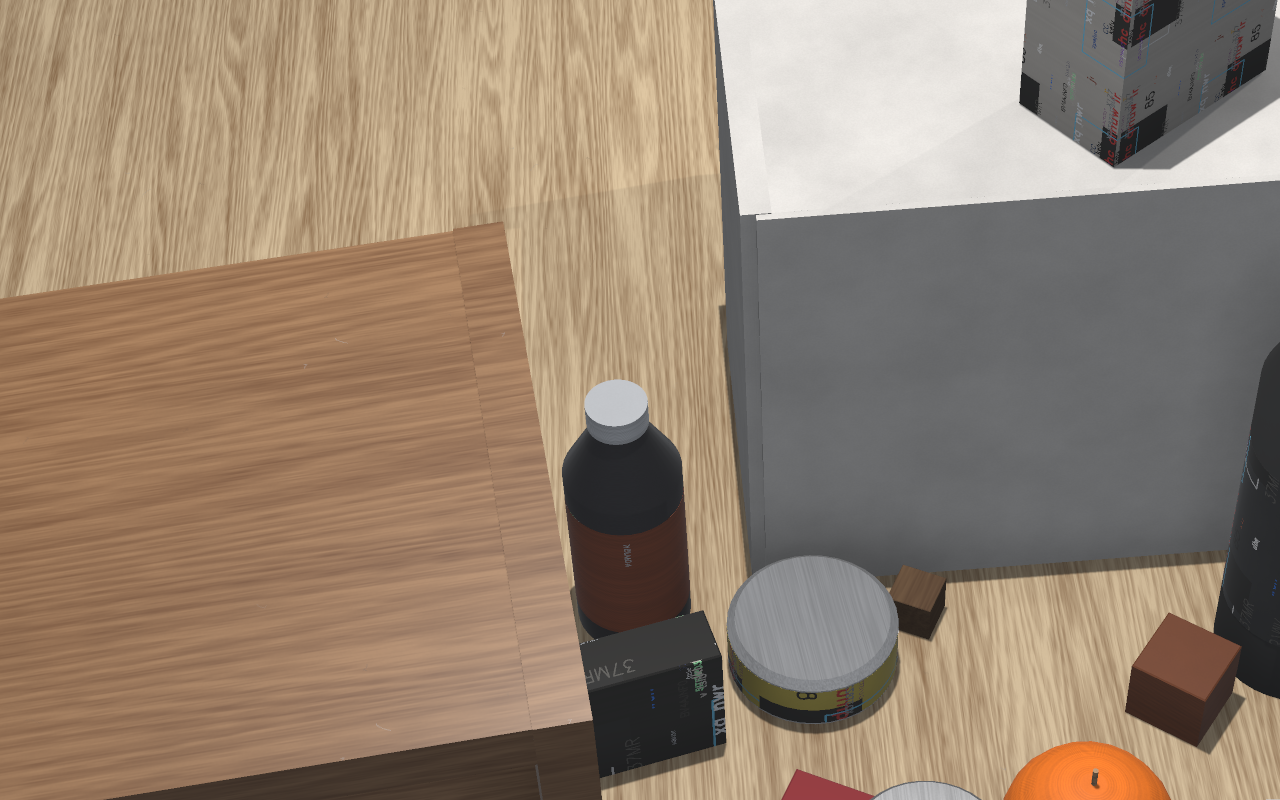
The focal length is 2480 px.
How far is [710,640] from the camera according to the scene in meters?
1.174

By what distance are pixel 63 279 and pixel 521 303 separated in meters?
0.276

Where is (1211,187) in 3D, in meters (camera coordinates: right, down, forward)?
(0.253, -0.094, 1.098)

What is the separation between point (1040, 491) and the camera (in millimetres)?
1244

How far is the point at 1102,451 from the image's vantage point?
4.016 feet

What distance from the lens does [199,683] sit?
744 millimetres

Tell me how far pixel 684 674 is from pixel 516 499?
15.78 inches

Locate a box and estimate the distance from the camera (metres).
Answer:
(655,692), 1.174 metres

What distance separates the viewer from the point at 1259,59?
3.731 ft

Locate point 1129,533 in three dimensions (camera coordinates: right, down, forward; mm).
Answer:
(251, 68, 1272)

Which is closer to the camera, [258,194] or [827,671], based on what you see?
[827,671]

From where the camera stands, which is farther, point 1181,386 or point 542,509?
point 1181,386

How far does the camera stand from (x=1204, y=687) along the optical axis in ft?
3.875

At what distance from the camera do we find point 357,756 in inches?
28.47

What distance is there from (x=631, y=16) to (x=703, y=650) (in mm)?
574

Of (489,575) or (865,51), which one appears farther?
(865,51)

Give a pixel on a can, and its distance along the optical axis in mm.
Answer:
(812, 639), 1218 mm

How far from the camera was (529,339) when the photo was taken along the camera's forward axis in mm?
1417

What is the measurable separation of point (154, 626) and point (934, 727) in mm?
554
